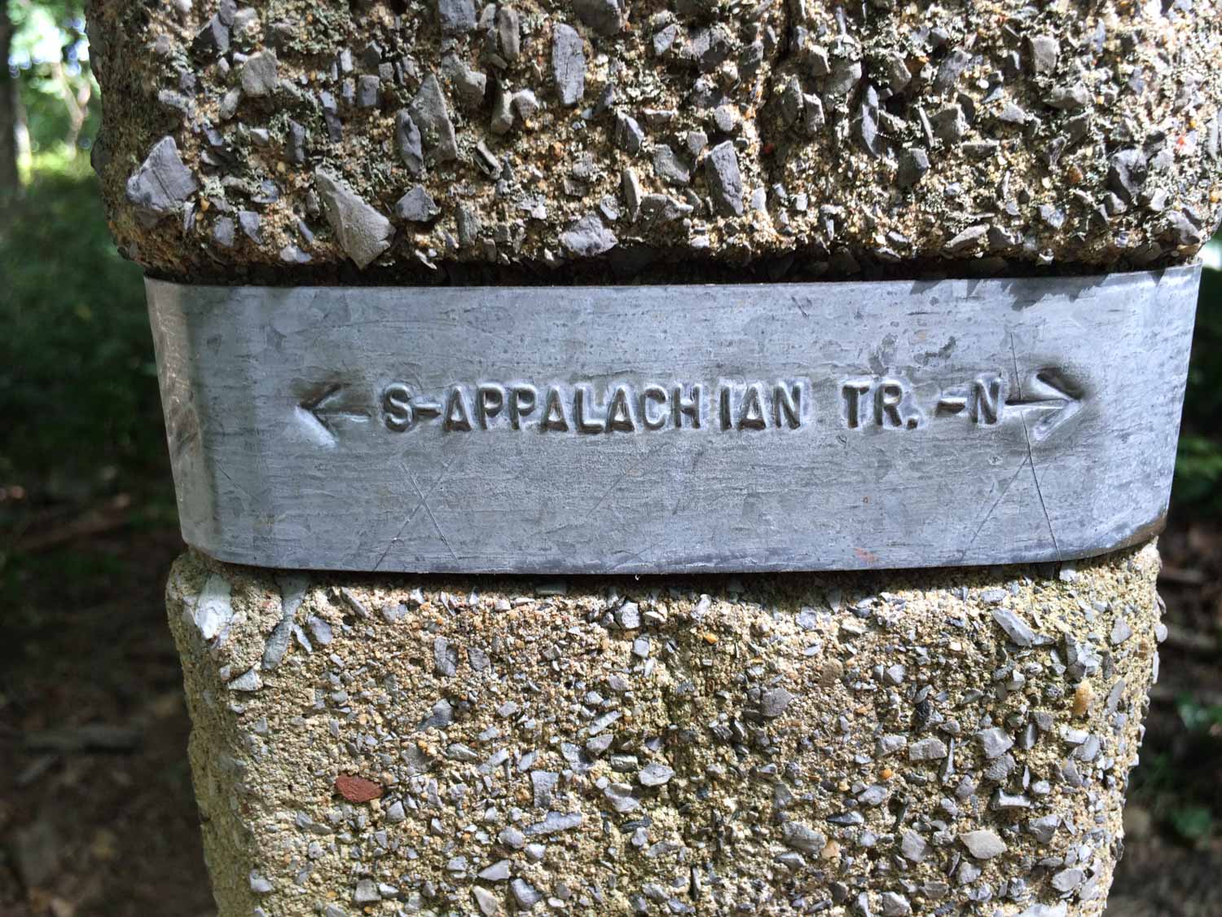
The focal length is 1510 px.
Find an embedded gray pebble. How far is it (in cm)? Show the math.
Pixel: (353, 220)
Edges: (317, 171), (379, 254)
Size in pixels = sqrt((379 - 317)**2 + (254 - 171)**2) = 104 px
Actual size ~ 1.4 cm
Distance = focal length * actual size / size in pixels = 1510 * 1.4 / 104 = 20.3 cm
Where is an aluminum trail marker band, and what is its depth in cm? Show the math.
Pixel: (676, 421)
Edges: (170, 428), (1175, 413)
Size in pixels = sqrt((1175 - 170)**2 + (428 - 413)**2) = 1005 px
Actual size ~ 13.8 cm
Distance = focal length * actual size / size in pixels = 1510 * 13.8 / 1005 = 20.7 cm
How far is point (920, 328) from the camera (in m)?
0.203
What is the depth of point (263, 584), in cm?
21.9
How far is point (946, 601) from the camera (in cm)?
21.5
